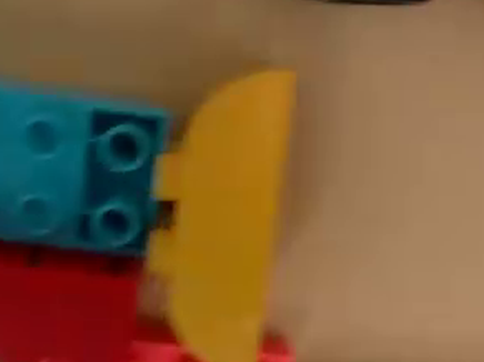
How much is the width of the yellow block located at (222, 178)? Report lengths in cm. 2.1 cm
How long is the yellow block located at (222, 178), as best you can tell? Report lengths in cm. I'd say 5.8 cm.
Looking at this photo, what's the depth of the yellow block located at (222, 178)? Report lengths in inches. Depth: 5.1 in.
